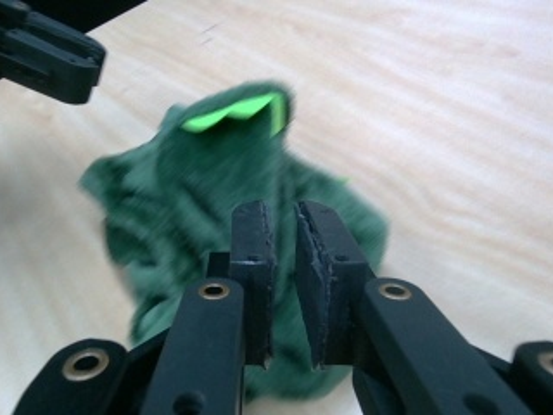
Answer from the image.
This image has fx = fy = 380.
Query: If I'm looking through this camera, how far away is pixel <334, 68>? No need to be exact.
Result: About 32 cm.
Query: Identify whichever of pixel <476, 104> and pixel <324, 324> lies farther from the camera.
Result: Pixel <476, 104>.
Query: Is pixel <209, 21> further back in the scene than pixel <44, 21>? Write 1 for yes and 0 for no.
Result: 1
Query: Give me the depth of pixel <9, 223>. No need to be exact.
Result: About 26 cm.
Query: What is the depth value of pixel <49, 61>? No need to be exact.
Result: About 17 cm.
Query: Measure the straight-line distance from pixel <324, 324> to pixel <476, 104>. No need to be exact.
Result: About 25 cm.
